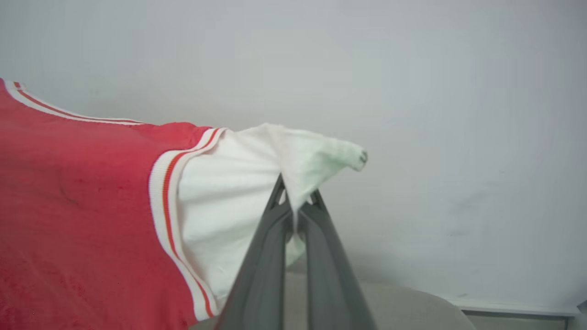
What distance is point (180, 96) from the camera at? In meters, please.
0.381 meters.
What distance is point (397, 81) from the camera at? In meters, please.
0.351 meters.
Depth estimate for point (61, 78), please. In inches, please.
14.7 inches.
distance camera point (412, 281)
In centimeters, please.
60.6 centimeters.
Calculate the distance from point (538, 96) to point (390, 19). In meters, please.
0.288 meters.
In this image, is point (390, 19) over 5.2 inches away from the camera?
Yes.
